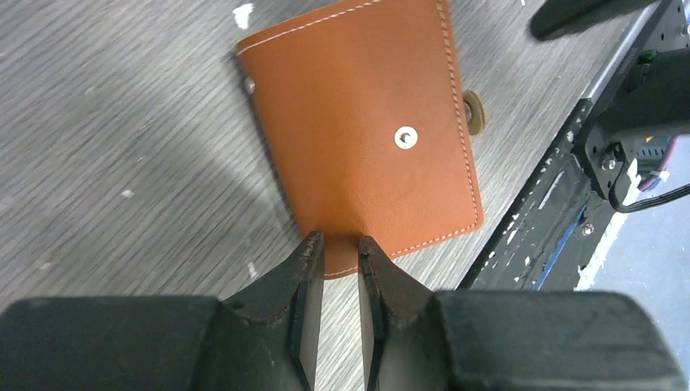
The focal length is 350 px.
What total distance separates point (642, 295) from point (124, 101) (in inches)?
18.61

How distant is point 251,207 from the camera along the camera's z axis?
0.152m

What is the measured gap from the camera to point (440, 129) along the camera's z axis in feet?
0.442

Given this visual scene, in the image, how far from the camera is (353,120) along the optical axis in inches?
5.08

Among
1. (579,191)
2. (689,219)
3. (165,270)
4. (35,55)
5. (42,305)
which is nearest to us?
(42,305)

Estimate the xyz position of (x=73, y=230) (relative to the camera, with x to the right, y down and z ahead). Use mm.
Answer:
(-94, 11, 121)

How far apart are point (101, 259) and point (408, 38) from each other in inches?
5.31

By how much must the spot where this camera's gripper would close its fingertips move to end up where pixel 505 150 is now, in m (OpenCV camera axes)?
(0.109, -0.049, 0.083)

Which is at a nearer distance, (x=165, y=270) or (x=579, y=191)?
(x=165, y=270)

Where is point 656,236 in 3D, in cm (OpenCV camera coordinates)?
(32.7, 4.1, 36.5)

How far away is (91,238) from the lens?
0.124 meters

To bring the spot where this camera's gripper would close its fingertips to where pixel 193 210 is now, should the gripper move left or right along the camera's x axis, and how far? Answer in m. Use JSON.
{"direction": "left", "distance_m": 0.058}

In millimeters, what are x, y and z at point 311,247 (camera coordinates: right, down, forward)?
(-12, 17, 121)

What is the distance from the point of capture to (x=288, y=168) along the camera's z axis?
0.453 feet

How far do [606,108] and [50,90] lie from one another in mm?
347

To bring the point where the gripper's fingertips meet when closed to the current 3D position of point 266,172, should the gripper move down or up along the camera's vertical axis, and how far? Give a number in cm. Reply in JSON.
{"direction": "up", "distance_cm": 2.9}

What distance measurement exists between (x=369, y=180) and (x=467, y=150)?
0.041 meters

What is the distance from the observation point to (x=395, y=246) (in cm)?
15.0

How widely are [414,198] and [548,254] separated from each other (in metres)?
0.186

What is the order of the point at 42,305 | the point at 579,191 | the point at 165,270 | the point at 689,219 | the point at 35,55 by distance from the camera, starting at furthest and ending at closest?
the point at 689,219, the point at 579,191, the point at 165,270, the point at 35,55, the point at 42,305

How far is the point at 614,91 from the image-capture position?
0.926 ft

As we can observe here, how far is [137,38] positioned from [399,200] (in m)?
0.114

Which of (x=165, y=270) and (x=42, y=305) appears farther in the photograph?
(x=165, y=270)

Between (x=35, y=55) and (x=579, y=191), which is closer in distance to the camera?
(x=35, y=55)

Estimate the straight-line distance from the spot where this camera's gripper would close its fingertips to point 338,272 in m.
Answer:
0.015

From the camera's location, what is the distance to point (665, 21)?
309mm

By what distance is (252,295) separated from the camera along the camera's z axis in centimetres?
8.0
